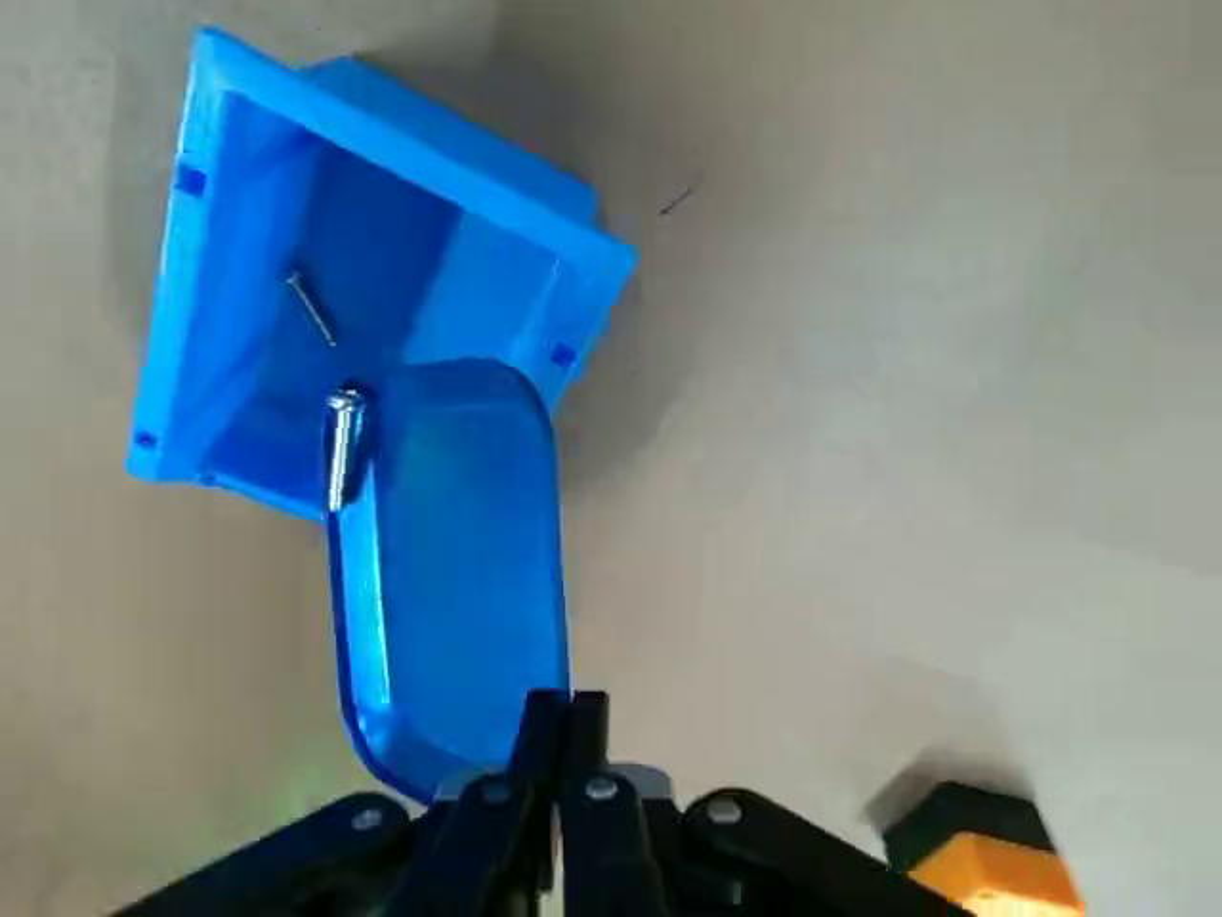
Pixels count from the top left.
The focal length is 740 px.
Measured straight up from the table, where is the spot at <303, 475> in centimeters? 2.8
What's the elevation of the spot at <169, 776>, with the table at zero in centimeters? 0.0
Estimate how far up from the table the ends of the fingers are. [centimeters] 16.7
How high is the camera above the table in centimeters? 26.2
